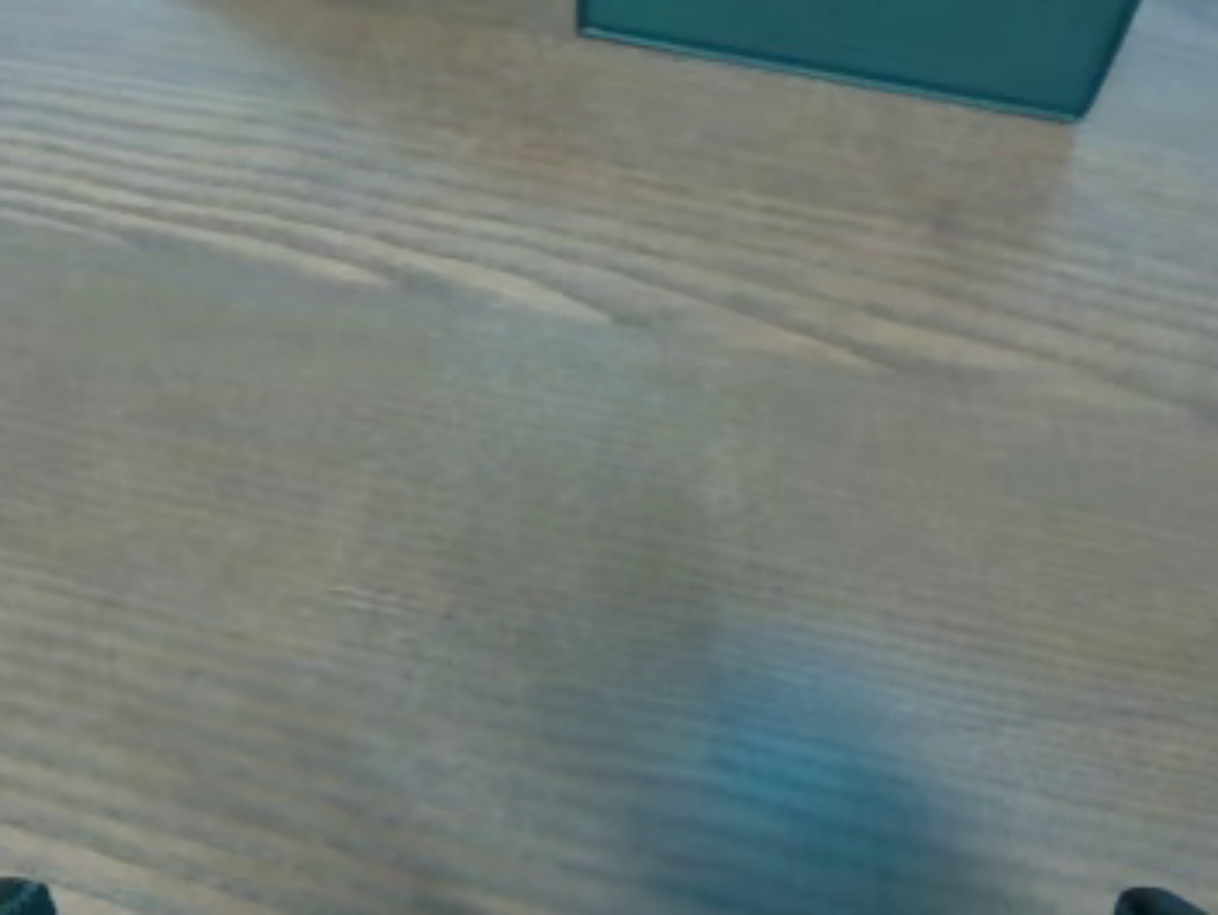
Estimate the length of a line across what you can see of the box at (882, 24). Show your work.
True size ≈ 18.1 cm
Opposite edges: (581, 24), (1126, 24)
Apparent size = 1126 - 581 = 545 px
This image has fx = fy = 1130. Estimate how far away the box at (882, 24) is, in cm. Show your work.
Depth = focal length * true size / apparent size = 1130 * 18.1 / 545 = 37.5 cm
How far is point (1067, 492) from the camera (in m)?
0.283
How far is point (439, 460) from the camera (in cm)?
27.3
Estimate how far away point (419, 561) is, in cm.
25.5
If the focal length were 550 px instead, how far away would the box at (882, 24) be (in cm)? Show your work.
Depth = focal length * true size / apparent size = 550 * 18.1 / 545 = 18.3 cm
